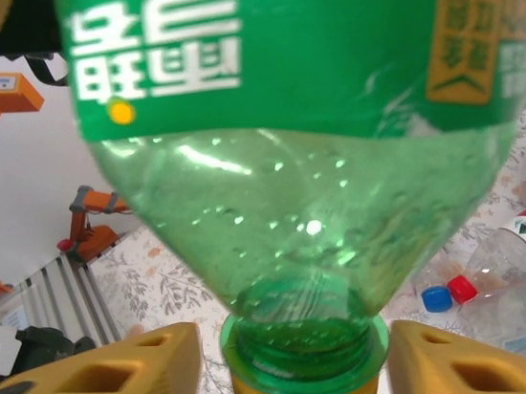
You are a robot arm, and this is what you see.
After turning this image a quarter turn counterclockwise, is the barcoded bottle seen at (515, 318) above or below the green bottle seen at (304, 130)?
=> above
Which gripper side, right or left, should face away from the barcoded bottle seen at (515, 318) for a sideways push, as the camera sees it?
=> left
